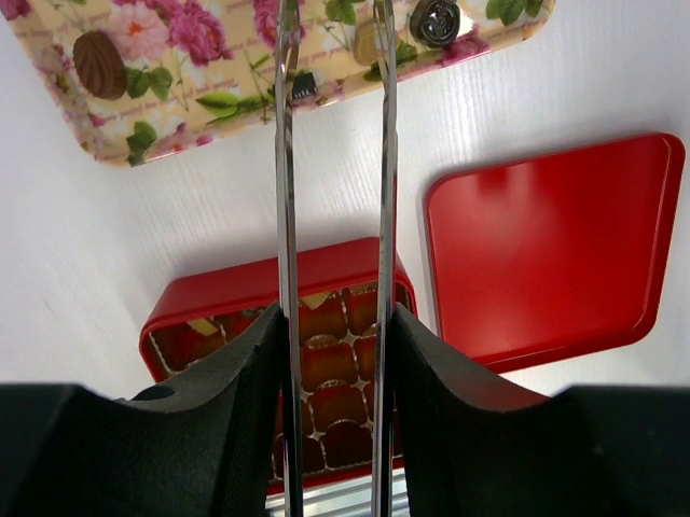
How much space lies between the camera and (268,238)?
30.9 centimetres

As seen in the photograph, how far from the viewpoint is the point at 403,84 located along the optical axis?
0.884 ft

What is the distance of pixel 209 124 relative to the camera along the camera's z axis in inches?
10.45

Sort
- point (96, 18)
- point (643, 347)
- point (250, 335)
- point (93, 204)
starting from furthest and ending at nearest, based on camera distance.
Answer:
point (643, 347) > point (93, 204) > point (96, 18) > point (250, 335)

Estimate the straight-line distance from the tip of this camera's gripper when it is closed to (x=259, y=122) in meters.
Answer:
0.156

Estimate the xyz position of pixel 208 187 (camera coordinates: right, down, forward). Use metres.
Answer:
(-0.094, -0.050, 0.288)

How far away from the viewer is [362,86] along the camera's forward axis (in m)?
0.255

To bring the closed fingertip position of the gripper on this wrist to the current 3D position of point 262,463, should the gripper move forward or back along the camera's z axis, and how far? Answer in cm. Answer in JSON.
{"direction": "back", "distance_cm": 5.6}

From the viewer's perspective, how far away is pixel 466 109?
0.917 feet

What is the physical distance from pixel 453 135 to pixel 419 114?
0.028 meters

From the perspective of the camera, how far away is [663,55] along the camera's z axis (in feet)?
0.900

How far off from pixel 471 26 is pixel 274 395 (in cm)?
24.9

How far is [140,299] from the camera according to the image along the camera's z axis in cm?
32.2

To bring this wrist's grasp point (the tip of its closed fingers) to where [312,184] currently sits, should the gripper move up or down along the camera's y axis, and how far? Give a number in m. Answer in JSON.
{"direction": "up", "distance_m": 0.071}

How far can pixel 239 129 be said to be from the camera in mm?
257

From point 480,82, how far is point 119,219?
0.261 metres

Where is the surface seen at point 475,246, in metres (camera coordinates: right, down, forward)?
(0.099, -0.011, 0.324)

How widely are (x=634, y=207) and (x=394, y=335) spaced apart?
0.293 m

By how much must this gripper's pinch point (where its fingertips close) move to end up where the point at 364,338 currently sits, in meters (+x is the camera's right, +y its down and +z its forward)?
(0.017, 0.037, 0.150)

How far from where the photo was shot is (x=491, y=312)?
35.3 cm

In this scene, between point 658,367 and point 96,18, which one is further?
point 658,367

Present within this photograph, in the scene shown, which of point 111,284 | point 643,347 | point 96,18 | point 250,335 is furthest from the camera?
point 643,347

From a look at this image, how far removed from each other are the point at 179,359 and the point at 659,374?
434 mm

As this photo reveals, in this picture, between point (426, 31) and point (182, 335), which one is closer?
point (426, 31)

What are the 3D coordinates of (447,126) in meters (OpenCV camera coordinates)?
(0.068, -0.090, 0.284)

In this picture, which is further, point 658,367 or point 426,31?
point 658,367

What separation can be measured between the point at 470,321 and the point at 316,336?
13.8cm
